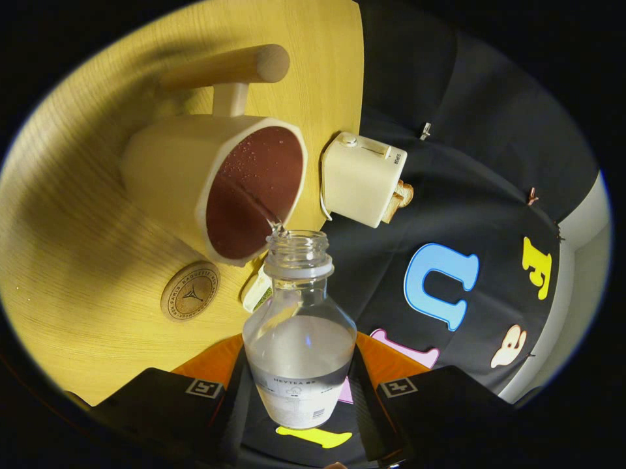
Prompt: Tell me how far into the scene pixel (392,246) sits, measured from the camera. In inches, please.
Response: ~27.8 in

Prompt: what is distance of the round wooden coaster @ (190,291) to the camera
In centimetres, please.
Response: ~20.1 cm

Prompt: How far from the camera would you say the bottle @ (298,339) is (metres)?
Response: ~0.088 m

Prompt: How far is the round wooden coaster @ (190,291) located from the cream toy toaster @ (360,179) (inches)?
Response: ~14.2 in

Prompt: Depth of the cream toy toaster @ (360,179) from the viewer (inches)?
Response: ~15.7 in

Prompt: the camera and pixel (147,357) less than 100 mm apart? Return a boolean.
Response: false

